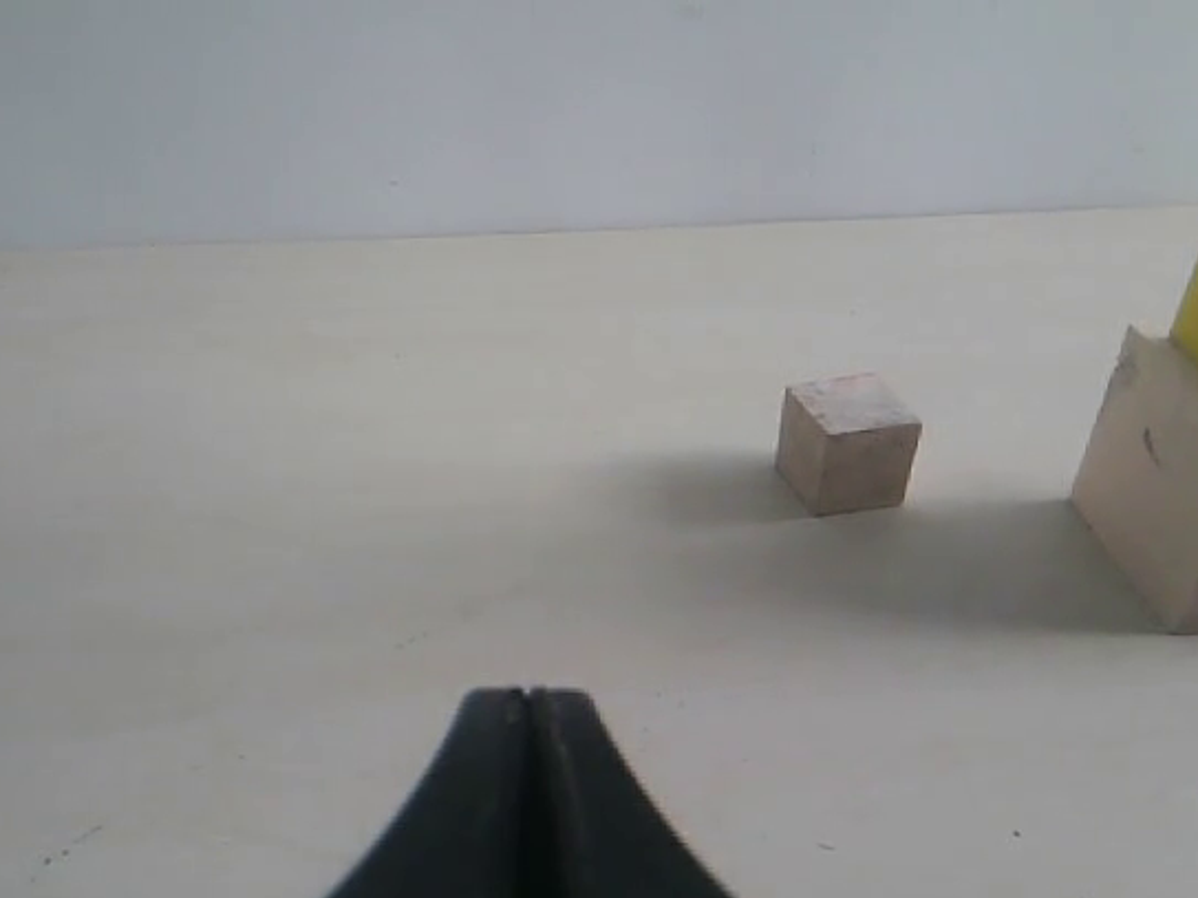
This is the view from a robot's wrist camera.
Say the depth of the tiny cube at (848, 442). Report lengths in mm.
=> ~417 mm
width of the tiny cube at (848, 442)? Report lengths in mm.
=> ~54 mm
